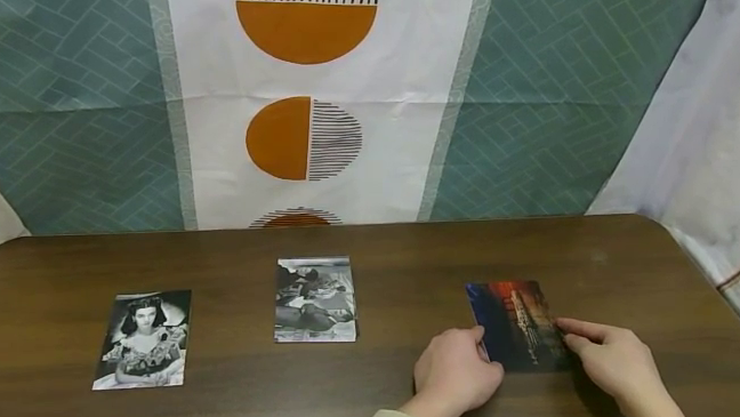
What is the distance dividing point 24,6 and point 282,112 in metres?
0.30

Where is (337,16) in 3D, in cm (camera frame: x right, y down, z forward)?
(-3.6, -23.4, 58.2)

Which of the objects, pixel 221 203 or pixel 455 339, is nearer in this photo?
pixel 455 339

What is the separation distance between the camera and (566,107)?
71.7 centimetres

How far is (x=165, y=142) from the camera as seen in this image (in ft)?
2.20

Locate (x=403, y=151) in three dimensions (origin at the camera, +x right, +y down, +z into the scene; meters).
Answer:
(0.043, -0.086, 0.732)

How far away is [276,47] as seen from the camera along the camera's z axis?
59.8cm

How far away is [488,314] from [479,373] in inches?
6.20

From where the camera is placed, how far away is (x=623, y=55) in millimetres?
667

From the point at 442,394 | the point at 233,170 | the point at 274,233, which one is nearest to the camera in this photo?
the point at 442,394

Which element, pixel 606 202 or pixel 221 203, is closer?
pixel 221 203

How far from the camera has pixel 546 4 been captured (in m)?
0.61

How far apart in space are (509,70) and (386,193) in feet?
0.80

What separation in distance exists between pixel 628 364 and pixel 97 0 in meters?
0.67

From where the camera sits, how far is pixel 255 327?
2.171 feet

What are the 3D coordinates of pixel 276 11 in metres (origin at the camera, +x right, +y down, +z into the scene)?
(-0.102, -0.238, 0.571)

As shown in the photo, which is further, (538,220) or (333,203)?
(538,220)

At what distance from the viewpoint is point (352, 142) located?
27.93 inches

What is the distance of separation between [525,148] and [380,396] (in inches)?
16.05

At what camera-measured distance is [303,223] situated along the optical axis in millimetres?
812

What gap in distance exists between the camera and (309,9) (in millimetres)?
574

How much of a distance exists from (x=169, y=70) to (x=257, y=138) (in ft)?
0.48

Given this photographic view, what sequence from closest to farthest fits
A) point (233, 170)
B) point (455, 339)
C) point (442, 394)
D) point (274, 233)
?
point (442, 394)
point (455, 339)
point (233, 170)
point (274, 233)
